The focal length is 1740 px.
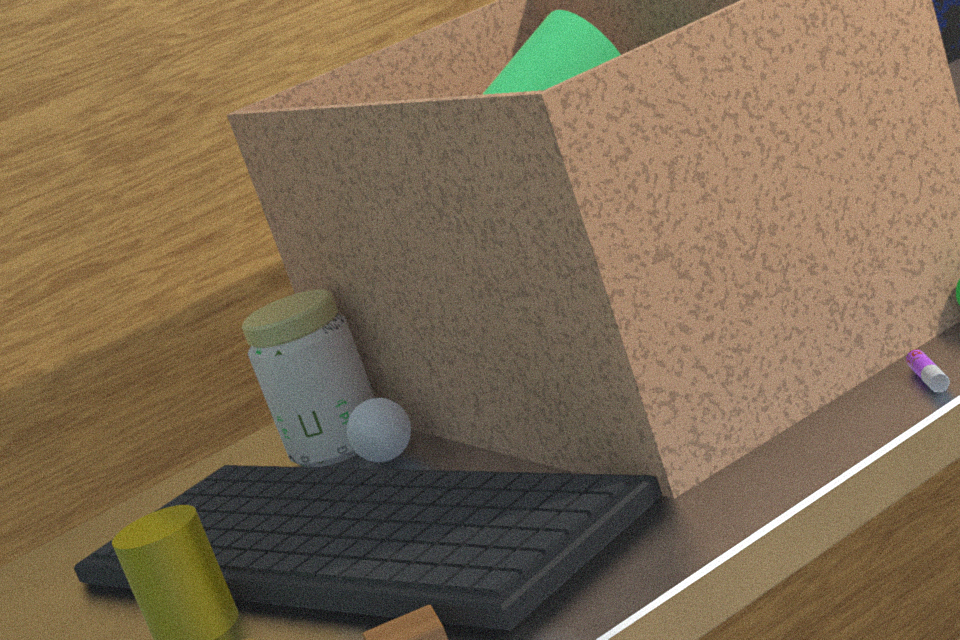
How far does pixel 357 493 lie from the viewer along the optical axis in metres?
0.998

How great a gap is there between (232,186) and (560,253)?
0.628 meters

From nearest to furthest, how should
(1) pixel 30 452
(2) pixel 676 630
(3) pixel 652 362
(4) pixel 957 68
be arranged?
(2) pixel 676 630 → (3) pixel 652 362 → (1) pixel 30 452 → (4) pixel 957 68

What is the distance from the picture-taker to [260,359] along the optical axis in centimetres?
109.4

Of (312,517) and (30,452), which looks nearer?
(312,517)

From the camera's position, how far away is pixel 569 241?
86.6 cm

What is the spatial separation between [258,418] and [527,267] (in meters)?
0.614

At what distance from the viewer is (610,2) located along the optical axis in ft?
3.903

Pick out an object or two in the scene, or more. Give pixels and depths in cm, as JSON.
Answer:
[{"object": "keyboard", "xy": [402, 537], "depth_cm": 91.4}, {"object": "cylinder", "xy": [175, 575], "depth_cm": 90.0}]

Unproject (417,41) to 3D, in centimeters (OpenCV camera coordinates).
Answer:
(-4.4, -19.5, 121.7)

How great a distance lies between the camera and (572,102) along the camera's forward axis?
2.751 ft

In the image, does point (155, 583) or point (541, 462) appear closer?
point (155, 583)

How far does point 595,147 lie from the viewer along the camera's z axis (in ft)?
2.781

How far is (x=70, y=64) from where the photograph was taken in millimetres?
1368

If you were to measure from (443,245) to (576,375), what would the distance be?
0.118m

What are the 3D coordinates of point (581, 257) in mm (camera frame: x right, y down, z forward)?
(50, -31, 863)

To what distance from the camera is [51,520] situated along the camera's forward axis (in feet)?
4.539

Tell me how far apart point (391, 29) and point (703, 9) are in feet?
1.535
